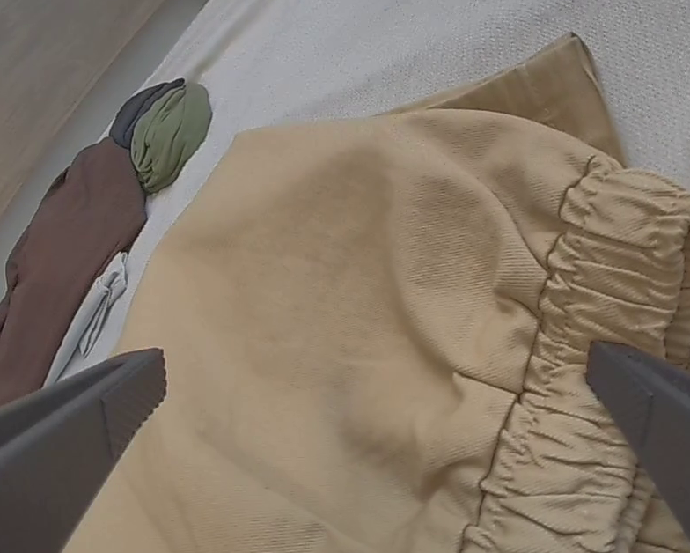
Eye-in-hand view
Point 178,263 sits 21.4 cm from the camera.
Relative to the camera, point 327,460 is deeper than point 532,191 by 2.2 cm.
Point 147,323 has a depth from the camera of 19.8 cm.
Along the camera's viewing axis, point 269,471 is 13.6 cm out.
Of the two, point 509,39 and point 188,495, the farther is point 509,39.
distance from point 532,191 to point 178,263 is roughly 16.5 cm
